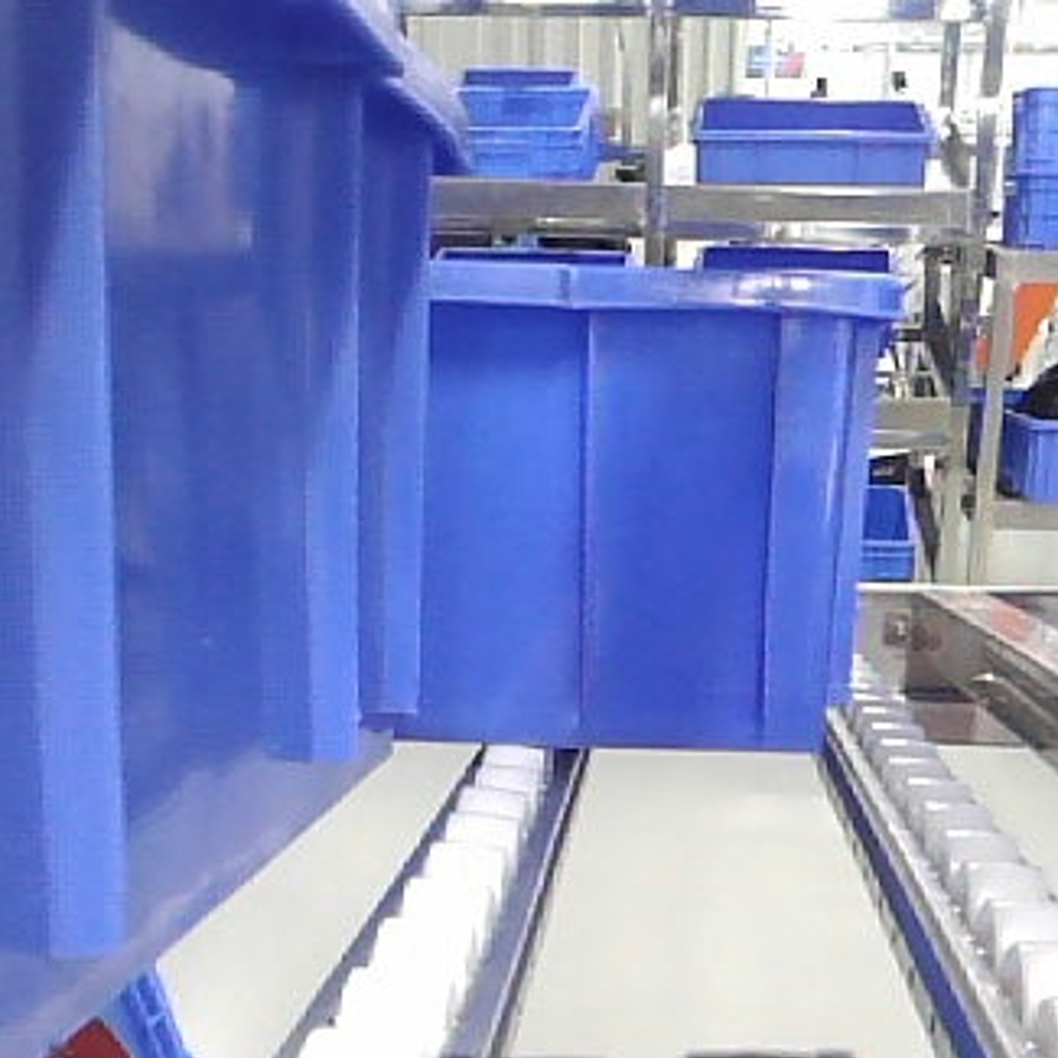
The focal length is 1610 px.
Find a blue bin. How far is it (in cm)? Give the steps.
Position in the image: (649, 437)
Endpoints: (640, 743), (667, 272)
Apparent size = sqrt((667 - 640)**2 + (743 - 272)**2) = 472 px
Actual size ~ 17.1 cm
Distance = focal length * actual size / apparent size = 1610 * 17.1 / 472 = 58.3 cm
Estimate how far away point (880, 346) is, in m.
0.57
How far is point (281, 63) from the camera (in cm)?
32.1
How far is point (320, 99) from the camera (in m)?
0.35
